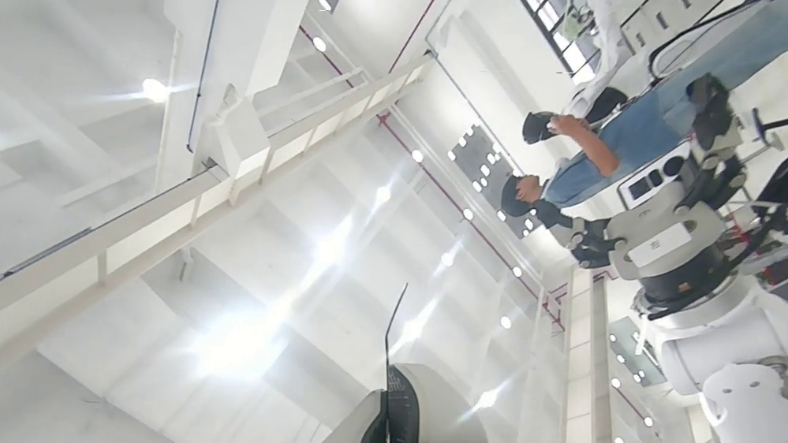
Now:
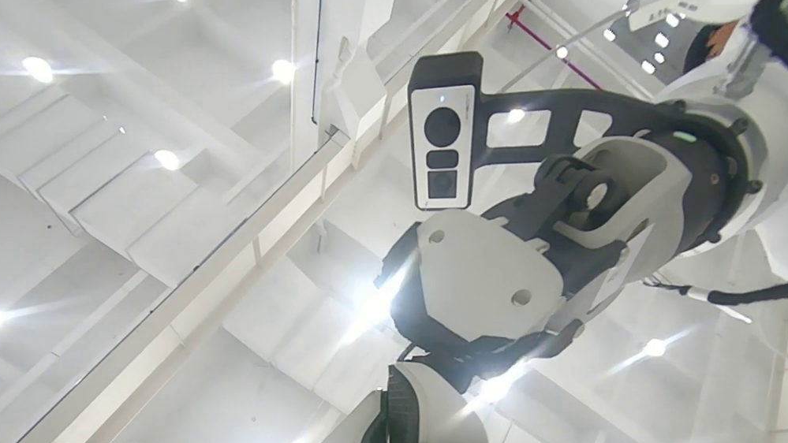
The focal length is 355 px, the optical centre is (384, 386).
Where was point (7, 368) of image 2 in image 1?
out of view
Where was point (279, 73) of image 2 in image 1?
[151, 91]
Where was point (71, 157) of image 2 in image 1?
out of view
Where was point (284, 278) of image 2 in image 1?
[134, 301]
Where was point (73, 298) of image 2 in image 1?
out of view
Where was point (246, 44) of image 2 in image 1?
[112, 52]
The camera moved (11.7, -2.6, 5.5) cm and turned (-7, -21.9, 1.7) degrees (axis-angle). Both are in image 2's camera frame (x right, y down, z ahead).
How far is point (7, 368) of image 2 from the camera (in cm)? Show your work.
In image 1: out of view, so can't triangulate
Estimated depth ≈ 370.1 cm
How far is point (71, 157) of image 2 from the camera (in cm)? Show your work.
In image 1: out of view, so can't triangulate
Estimated depth ≈ 377.4 cm
